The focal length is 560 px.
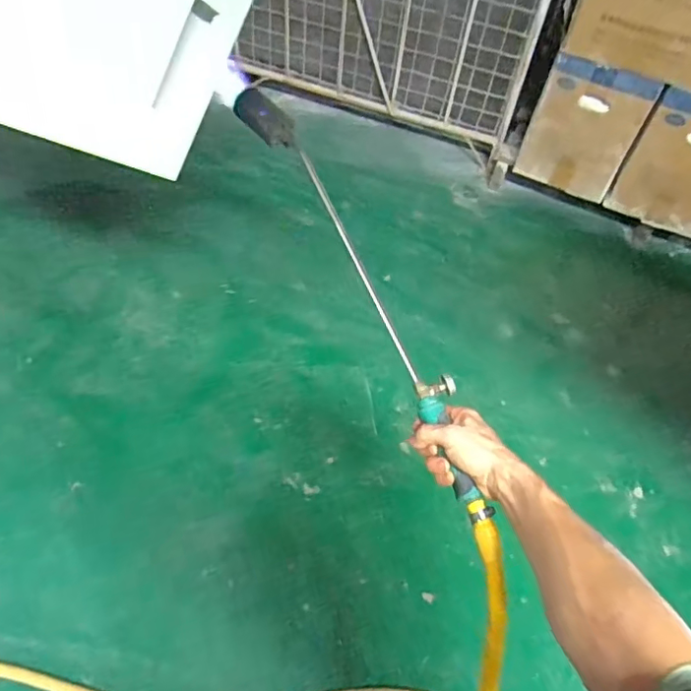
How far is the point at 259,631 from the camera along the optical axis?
94.5 centimetres

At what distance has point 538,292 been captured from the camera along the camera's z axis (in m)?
1.48

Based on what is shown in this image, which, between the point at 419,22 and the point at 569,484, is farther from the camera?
the point at 419,22

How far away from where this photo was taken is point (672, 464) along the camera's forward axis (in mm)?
1185

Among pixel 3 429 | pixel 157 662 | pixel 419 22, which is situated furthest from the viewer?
pixel 419 22

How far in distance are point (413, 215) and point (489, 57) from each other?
520 millimetres

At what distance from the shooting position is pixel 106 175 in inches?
59.36

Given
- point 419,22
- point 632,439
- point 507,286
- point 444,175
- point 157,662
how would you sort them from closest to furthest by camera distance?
point 157,662 < point 632,439 < point 507,286 < point 419,22 < point 444,175

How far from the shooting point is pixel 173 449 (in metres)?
1.15

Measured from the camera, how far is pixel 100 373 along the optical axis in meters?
1.23

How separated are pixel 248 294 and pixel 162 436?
47.7 centimetres

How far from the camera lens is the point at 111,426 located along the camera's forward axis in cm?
116.6

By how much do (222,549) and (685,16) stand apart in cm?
158.5

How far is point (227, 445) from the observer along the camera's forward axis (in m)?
1.18

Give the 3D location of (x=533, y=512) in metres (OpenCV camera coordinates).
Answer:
(0.167, 0.148, 0.493)

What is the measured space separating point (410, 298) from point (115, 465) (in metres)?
0.82

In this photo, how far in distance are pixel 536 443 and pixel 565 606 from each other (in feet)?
3.06

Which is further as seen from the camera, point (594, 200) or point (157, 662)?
point (594, 200)

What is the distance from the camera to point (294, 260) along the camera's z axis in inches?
60.12

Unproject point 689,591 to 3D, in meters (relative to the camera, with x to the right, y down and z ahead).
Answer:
(0.767, 0.547, 1.243)

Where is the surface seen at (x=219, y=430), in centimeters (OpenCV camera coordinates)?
(-26.8, 18.2, 119.2)

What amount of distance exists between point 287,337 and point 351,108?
1.00 m

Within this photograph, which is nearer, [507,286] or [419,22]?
[507,286]
